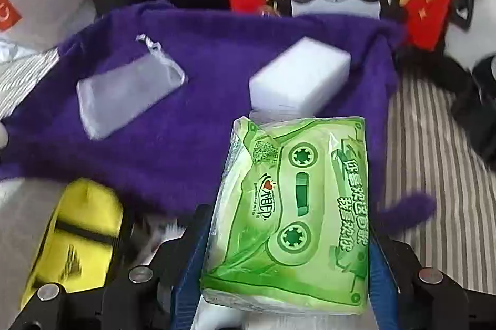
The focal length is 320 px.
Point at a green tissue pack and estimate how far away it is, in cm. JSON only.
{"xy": [286, 246], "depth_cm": 9.4}
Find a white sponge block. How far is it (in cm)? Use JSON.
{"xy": [304, 78], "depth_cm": 25.3}
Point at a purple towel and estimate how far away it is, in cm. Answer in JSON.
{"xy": [166, 158], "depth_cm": 24.1}
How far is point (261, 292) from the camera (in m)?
0.09
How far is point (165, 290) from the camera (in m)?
0.07
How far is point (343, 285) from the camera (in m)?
0.09
